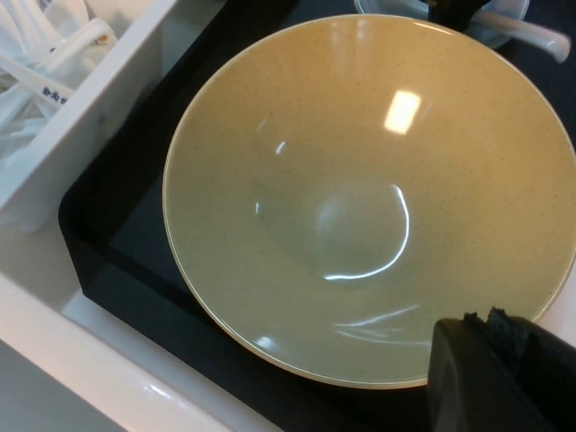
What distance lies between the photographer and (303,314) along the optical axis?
1.019ft

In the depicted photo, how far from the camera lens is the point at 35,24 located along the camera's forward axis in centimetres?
40.3

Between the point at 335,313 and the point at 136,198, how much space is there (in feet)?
0.56

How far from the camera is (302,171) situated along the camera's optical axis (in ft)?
1.21

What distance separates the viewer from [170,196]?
0.30 m

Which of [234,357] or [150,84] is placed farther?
[150,84]

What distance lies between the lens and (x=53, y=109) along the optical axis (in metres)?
0.38

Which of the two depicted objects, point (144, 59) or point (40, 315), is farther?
point (144, 59)

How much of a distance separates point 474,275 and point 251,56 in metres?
0.18

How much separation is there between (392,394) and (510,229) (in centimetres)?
11.8

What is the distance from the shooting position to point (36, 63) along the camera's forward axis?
391 mm

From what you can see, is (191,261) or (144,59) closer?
(191,261)

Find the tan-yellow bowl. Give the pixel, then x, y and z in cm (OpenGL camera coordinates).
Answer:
[366, 192], at (5.4, 1.6, -37.1)

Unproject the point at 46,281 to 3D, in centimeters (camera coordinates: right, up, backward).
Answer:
(-16.7, -4.5, -37.2)

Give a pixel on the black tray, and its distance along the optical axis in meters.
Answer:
(128, 198), 0.390 meters

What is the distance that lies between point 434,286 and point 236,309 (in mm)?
121

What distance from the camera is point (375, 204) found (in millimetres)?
368

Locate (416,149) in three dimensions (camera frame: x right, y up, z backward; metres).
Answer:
(0.086, 0.044, -0.365)

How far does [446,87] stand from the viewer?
0.35 meters
